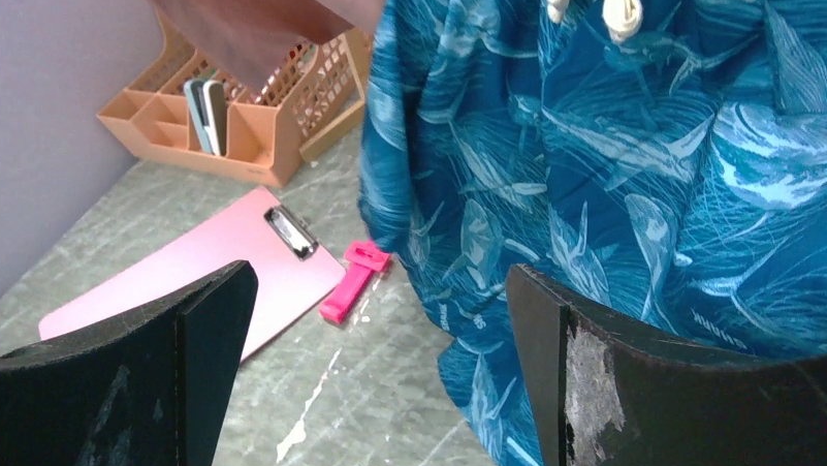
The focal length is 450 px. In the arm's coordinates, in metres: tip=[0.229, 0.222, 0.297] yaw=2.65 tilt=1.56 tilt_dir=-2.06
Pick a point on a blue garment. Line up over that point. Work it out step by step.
Blue garment: pixel (689, 218)
Going straight down, the gripper lands at: (470, 460)
Gap right in the image ≈ 0.139 m
Gap up in the image ≈ 0.064 m
Image right, in the arm's axes = (cos(yaw), sin(yaw)) = (cos(2.65), sin(2.65)) = (-0.882, 0.472)
Image up, in the arm's axes = (-sin(yaw), cos(yaw)) = (-0.472, -0.882)
Move = gap right × image right + gap up × image up = 0.139 × (-0.882, 0.472) + 0.064 × (-0.472, -0.882) = (-0.153, 0.009) m
New position = tip + move = (0.229, 0.222) + (-0.153, 0.009) = (0.076, 0.231) m
Length of the move = √((-0.153)² + 0.009²) = 0.153 m
Lined up to begin with (within 0.02 m)? 0.153 ≥ 0.02, so no
